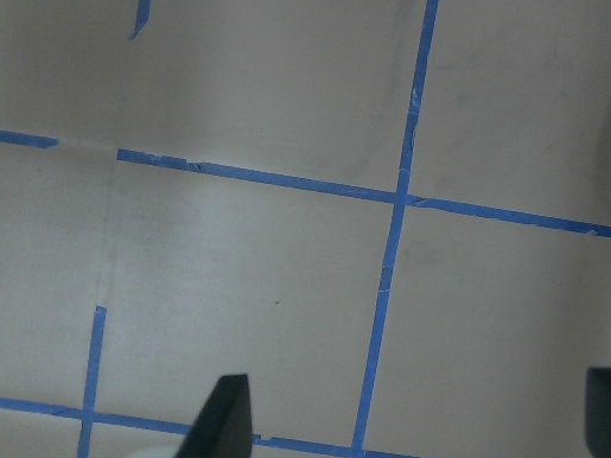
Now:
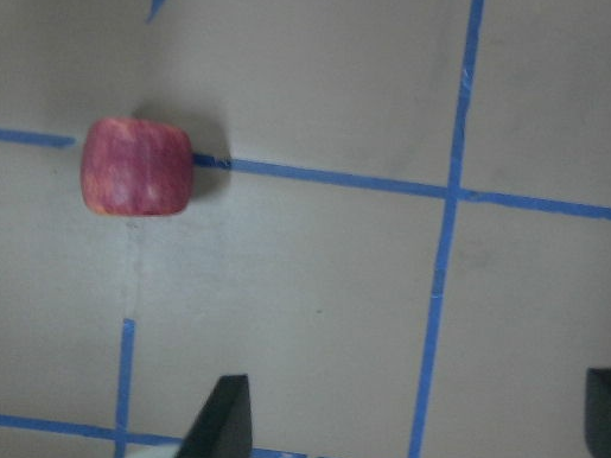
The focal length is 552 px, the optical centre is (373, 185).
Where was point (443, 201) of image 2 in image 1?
[392, 205]
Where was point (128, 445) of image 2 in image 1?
[95, 424]
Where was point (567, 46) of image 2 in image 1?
[504, 73]
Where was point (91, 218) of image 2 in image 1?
[70, 213]
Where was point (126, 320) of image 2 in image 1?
[98, 308]
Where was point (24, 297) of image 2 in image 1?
[3, 284]
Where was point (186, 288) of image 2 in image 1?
[156, 280]
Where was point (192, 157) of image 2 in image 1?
[166, 160]
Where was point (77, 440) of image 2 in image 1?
[48, 420]
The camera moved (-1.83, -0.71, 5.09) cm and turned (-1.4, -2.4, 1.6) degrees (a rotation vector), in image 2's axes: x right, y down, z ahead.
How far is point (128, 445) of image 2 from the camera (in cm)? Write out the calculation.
In image 1: (95, 424)
Lens distortion: small
Corrected for the turn = (95, 424) rotated by (1.4, 2.4, -1.6) degrees = (132, 411)
Parallax in y = 411 - 445 = -34 px
Pixels from centre = 411 - 185 = 226 px
Depth = (focal length × move down - pixels from centre × move ahead) / parallax = (552 × (-0.71) - 226 × 5.09) / (-34) = (-391.92 - 1150.34) / (-34) = -1542.26 / (-34) = 45.4 cm
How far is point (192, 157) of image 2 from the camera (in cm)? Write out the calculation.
In image 1: (166, 160)
Lens distortion: small
Corrected for the turn = (166, 160) rotated by (1.4, 2.4, -1.6) degrees = (191, 152)
Parallax in y = 152 - 157 = -5 px, too small to triangulate
Estimated depth ≈ 42.4 cm
